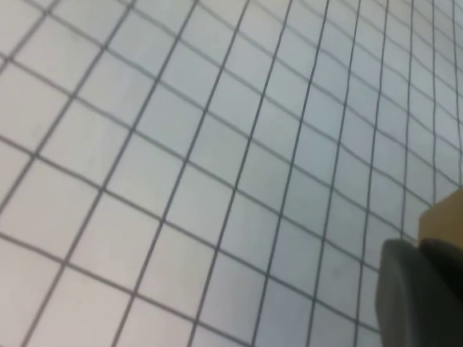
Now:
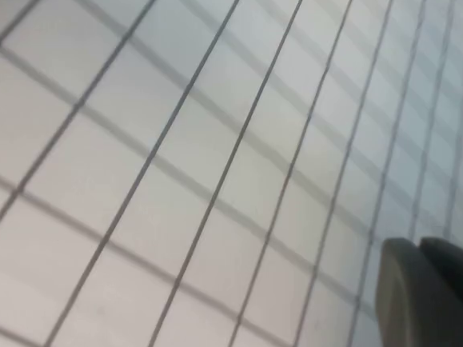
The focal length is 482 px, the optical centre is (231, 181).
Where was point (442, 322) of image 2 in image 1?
on the gripper
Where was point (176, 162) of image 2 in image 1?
out of view
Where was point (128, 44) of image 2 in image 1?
out of view
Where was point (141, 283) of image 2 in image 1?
out of view
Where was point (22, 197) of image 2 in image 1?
out of view
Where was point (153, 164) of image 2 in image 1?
out of view
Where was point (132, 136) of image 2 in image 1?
out of view
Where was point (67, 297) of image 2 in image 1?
out of view
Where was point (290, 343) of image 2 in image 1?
out of view
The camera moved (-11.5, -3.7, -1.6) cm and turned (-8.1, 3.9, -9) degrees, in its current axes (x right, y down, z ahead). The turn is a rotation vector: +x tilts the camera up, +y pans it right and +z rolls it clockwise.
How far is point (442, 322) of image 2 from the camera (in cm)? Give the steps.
In image 1: it moves with the camera, so can't triangulate
Estimated depth ~ 6.7 cm
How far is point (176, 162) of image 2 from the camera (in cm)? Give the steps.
In image 1: out of view, so can't triangulate
Estimated depth ~ 24.5 cm
